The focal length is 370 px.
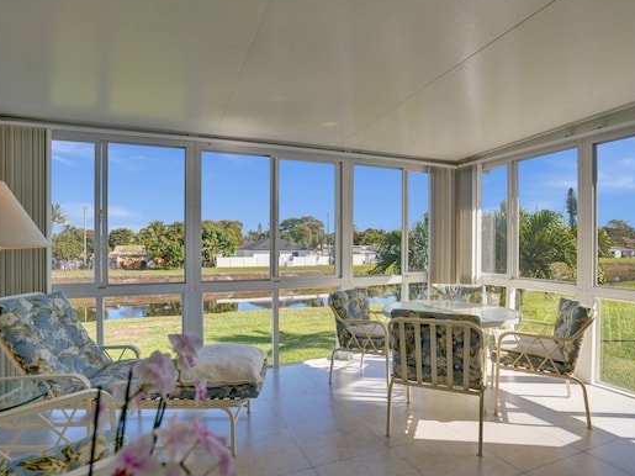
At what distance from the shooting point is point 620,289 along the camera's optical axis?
330cm

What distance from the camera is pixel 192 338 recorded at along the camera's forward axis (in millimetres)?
739

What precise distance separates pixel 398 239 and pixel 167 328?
9.58 ft

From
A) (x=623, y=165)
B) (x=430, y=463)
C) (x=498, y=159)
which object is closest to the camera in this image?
(x=430, y=463)

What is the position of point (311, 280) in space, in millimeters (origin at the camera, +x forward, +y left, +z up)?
(4302, 75, -504)

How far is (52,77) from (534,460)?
3970mm

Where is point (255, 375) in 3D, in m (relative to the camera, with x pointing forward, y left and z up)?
(2.45, 0.42, -0.93)

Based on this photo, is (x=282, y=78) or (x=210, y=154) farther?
(x=210, y=154)

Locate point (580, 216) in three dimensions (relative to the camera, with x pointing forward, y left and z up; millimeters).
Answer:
(3582, -2552, 206)

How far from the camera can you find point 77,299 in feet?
11.3

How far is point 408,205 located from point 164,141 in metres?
2.98

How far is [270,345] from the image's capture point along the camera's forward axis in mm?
4167

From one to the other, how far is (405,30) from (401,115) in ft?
4.26

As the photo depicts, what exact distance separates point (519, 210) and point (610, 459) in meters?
2.67

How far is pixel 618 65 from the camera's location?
2.39 meters

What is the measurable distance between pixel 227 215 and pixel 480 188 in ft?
10.5

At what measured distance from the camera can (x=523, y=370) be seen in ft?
9.44

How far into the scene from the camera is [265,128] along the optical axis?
11.8 feet

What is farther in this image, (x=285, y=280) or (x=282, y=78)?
(x=285, y=280)

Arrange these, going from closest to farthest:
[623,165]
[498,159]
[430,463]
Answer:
[430,463]
[623,165]
[498,159]

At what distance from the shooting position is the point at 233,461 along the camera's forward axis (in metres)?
0.47

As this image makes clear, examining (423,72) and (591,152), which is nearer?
(423,72)

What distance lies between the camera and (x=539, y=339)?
282 cm
